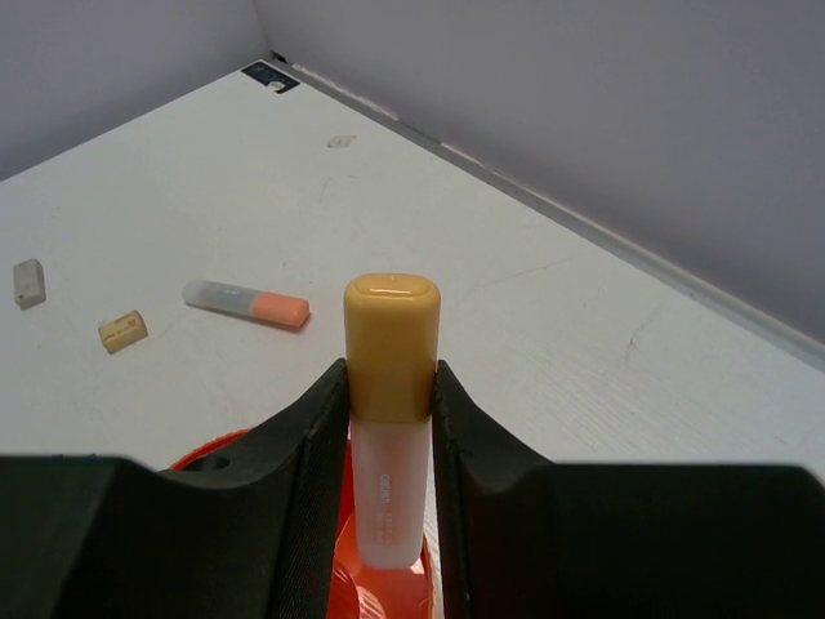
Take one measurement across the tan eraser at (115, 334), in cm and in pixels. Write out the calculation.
True size ≈ 3.6 cm
Endpoints: (101, 342), (143, 321)
Size in pixels = √((143 - 101)² + (342 - 321)²) = 47 px
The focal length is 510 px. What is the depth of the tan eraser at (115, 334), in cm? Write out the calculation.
Depth = focal length × true size / size in pixels = 510 × 3.6 / 47 = 39.1 cm
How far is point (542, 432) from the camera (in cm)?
32.9
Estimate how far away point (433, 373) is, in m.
0.137
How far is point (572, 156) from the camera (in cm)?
44.6
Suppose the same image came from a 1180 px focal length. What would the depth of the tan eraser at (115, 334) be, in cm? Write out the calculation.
Depth = focal length × true size / size in pixels = 1180 × 3.6 / 47 = 90.4 cm
